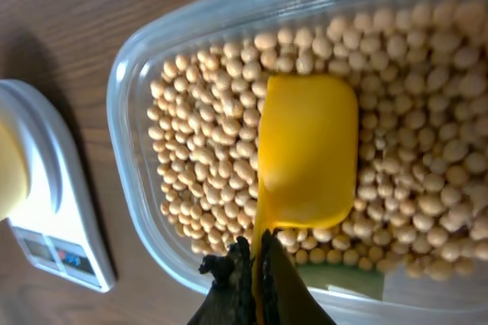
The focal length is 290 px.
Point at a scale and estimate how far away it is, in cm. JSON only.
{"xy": [51, 220], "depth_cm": 29.3}
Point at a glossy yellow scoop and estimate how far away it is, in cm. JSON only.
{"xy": [308, 125], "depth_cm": 10.2}
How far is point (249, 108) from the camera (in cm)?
12.2
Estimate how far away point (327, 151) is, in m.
0.101
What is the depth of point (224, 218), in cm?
13.7
